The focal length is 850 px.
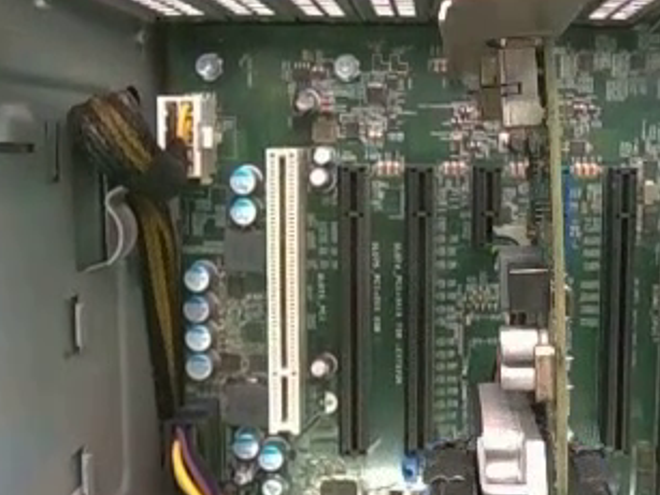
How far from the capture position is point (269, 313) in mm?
256

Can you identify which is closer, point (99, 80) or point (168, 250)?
point (99, 80)

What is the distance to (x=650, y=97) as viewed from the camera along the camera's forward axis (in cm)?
24.7

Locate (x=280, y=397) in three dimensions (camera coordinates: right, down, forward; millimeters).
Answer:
(-14, 44, 259)

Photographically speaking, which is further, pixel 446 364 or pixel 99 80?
pixel 446 364

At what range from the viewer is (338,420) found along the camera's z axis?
27.1 centimetres

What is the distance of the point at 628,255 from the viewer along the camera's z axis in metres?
0.248

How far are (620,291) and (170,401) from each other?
0.142 m

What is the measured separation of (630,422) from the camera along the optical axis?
0.848ft

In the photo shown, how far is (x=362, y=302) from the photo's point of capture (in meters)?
0.265

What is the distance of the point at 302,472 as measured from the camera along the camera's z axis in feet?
0.903

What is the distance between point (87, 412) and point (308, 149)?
0.314ft

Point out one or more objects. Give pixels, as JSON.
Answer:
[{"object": "gpu", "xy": [549, 338]}]

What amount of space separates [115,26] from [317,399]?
0.124 m

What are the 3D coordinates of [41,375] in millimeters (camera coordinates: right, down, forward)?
(-64, 29, 204)

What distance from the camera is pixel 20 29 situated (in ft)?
0.617

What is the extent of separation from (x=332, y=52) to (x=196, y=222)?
6.7cm
